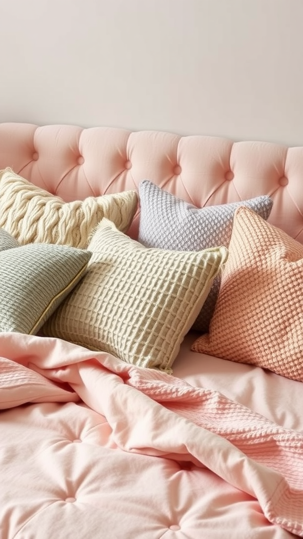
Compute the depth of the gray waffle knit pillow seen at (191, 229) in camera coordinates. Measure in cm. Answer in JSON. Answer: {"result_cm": 302.6}
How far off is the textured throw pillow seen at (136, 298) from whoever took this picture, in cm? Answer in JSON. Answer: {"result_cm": 276.4}
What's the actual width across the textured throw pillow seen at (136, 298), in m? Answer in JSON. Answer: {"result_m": 0.446}
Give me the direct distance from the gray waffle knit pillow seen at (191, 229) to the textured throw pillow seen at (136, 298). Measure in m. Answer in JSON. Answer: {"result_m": 0.364}
